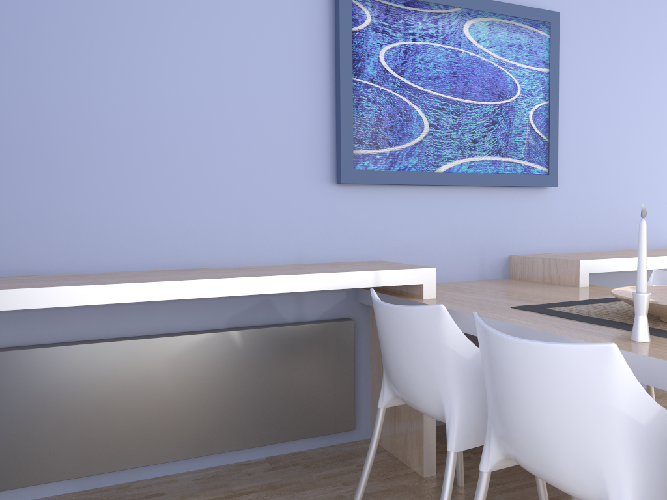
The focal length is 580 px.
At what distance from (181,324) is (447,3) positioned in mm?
1897

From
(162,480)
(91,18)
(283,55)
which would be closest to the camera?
(91,18)

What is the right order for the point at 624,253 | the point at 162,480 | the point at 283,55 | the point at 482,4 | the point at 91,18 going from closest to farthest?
the point at 91,18
the point at 162,480
the point at 283,55
the point at 482,4
the point at 624,253

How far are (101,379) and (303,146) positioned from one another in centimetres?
125

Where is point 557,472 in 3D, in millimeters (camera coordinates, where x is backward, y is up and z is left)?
(-1262, -486, -490)

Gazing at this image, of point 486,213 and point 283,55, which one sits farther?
point 486,213

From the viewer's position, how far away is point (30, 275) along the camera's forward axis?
83.4 inches

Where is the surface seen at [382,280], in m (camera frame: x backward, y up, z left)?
(-2.19, -0.12, -0.19)

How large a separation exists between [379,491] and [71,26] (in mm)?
2090

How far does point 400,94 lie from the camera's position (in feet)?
8.64

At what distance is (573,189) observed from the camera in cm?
317

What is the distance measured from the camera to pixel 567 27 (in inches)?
122

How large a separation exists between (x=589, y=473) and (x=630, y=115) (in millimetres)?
2728

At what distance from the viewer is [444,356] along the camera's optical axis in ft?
5.46

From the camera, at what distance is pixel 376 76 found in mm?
2582

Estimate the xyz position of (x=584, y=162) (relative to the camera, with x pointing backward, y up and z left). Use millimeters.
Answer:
(-3198, 485, -1390)

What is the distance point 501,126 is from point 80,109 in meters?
1.92

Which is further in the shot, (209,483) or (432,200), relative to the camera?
(432,200)

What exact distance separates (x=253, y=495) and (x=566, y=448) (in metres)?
1.34

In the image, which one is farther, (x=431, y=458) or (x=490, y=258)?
(x=490, y=258)

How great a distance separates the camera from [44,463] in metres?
2.10

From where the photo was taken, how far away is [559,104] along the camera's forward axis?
311 cm

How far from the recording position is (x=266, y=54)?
2444mm
